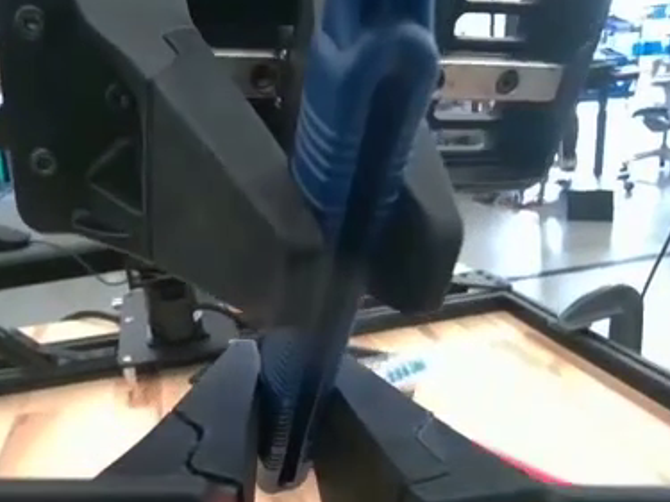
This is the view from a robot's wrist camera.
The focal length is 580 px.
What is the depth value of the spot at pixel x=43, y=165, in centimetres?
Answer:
10.2 cm
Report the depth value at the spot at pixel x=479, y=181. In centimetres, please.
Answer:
16.6 cm
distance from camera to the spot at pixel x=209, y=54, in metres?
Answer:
0.082 m
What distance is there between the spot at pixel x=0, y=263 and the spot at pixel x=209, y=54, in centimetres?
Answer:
86.6 cm
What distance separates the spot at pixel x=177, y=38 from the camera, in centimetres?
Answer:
8.4 cm
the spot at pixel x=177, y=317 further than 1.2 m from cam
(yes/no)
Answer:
no
